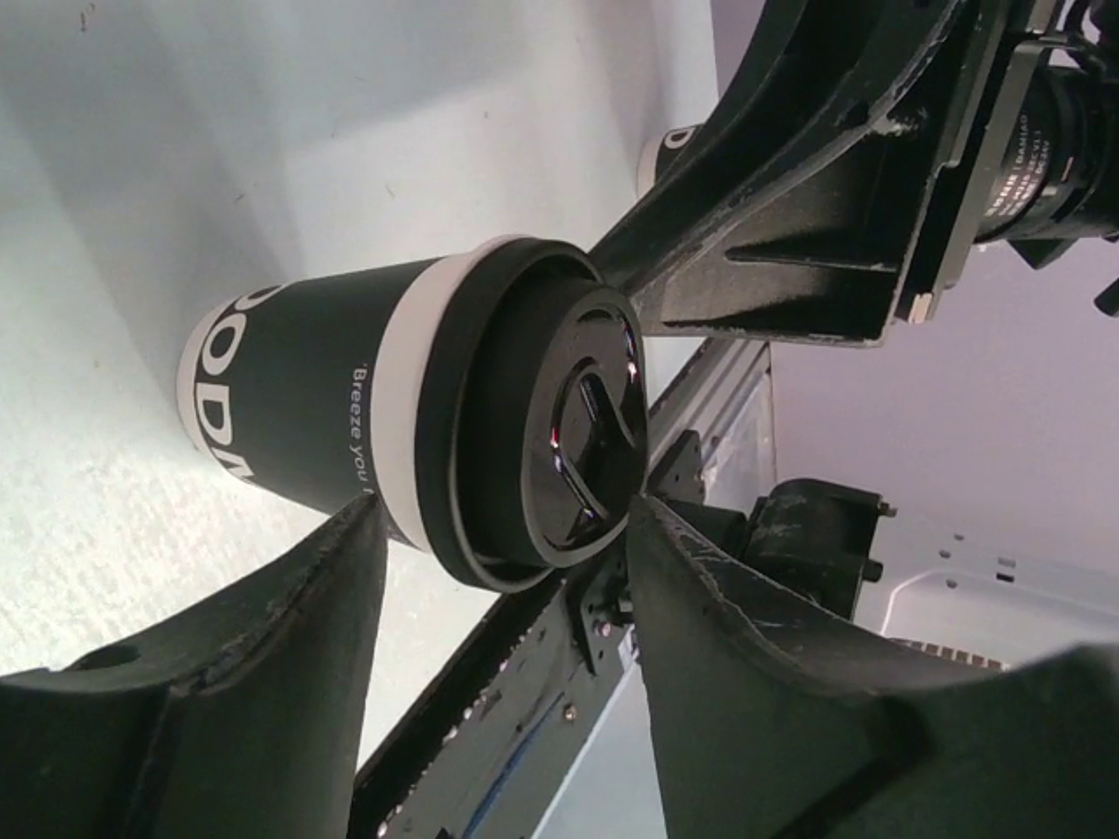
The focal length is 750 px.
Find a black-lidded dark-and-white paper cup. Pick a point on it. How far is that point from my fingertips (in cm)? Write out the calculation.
Where the fingertips would meet: at (505, 512), depth ≈ 14.9 cm
Black-lidded dark-and-white paper cup: at (423, 383), depth ≈ 16.1 cm
Ahead = object depth − fingertip depth = 16.1 − 14.9 = 1.2 cm
Right of the fingertips ≈ -1.7 cm
Down from the fingertips ≈ -2.6 cm
Straight-line distance = √(ahead² + right² + down²) = √(1.2² + (-1.7)² + (-2.6)²) = 3.3 cm
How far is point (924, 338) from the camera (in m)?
0.666
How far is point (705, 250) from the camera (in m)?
0.217
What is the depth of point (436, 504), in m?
0.162
